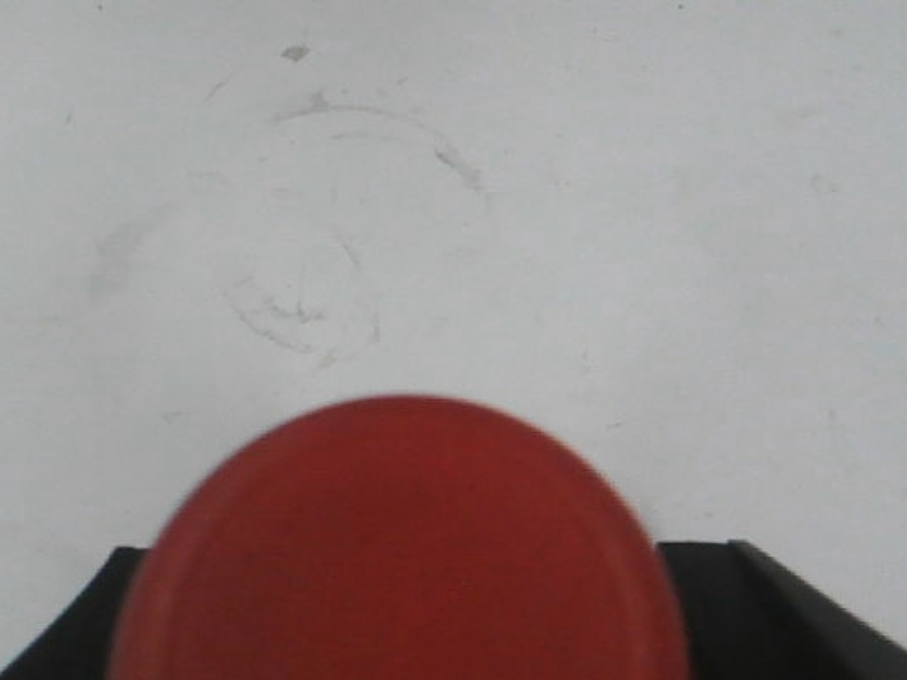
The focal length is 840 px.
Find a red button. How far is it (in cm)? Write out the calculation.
Location: (406, 617)
Endpoints: (125, 609), (676, 609)
Span in pixels = 676 − 125 = 551 px
Physical span ≈ 5.1 cm
Distance = focal length × physical span / span in pixels = 840 × 5.1 / 551 = 7.8 cm
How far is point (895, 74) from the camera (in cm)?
18.5
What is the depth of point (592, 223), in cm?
16.9
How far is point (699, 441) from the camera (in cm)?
14.8
